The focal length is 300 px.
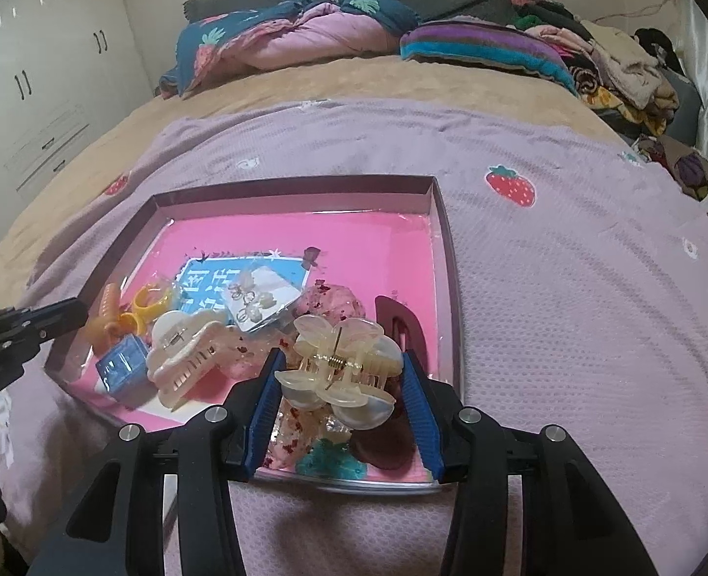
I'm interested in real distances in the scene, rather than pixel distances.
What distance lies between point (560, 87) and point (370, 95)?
2.238 ft

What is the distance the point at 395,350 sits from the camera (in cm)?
11.4

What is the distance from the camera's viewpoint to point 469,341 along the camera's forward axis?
0.179m

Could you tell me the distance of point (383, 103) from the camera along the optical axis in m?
0.435

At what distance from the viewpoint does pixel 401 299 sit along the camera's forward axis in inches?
8.04

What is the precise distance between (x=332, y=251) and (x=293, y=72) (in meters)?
0.895

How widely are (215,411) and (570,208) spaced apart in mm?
335

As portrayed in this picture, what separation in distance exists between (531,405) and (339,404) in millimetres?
127

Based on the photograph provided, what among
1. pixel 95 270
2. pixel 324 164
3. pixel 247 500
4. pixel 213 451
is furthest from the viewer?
pixel 324 164

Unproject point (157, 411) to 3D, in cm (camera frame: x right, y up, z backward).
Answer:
(-13.1, -8.4, -15.9)

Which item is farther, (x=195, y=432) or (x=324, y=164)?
(x=324, y=164)

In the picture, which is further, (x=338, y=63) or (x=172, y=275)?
(x=338, y=63)

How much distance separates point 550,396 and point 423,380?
11.3cm

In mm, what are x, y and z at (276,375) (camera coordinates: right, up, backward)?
(-27, -31, -100)

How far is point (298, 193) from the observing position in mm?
262

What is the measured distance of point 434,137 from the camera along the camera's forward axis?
34.9cm

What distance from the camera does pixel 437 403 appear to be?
0.278 ft

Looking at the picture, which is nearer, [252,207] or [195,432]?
[195,432]

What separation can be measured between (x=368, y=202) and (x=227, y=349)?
0.174 metres

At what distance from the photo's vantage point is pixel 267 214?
0.910 ft

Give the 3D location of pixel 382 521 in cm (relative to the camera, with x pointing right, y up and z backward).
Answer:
(1.6, -11.8, -11.8)

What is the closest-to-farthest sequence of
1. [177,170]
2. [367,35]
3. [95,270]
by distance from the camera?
1. [95,270]
2. [177,170]
3. [367,35]

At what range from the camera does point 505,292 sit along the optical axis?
0.197 meters
